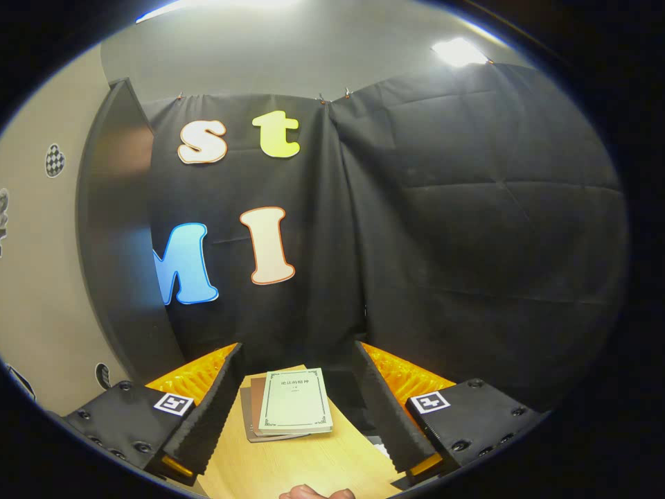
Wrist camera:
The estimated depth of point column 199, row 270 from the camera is 61.7 cm.
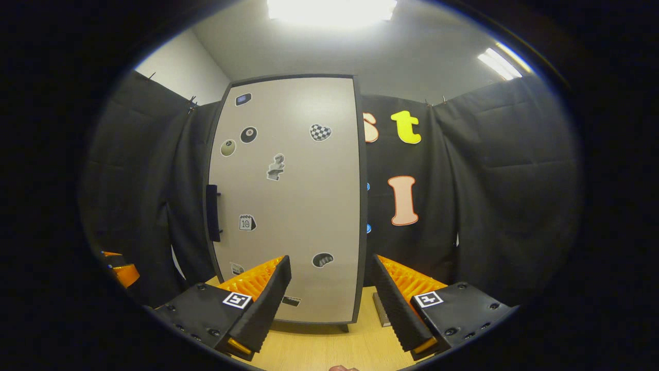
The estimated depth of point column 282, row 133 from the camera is 33.8 cm.
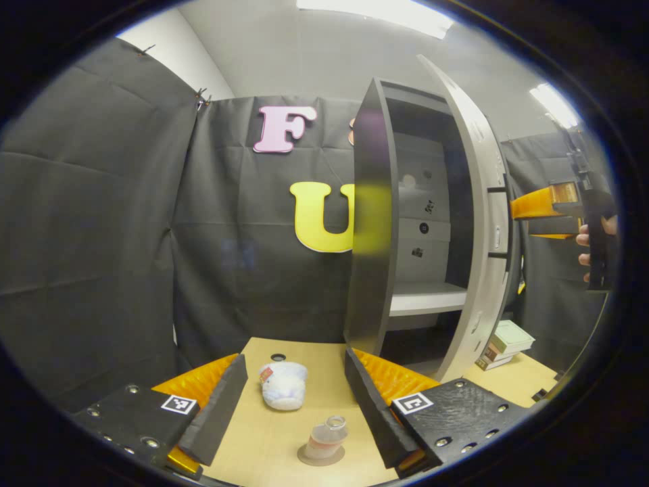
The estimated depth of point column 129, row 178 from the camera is 53.4 cm.
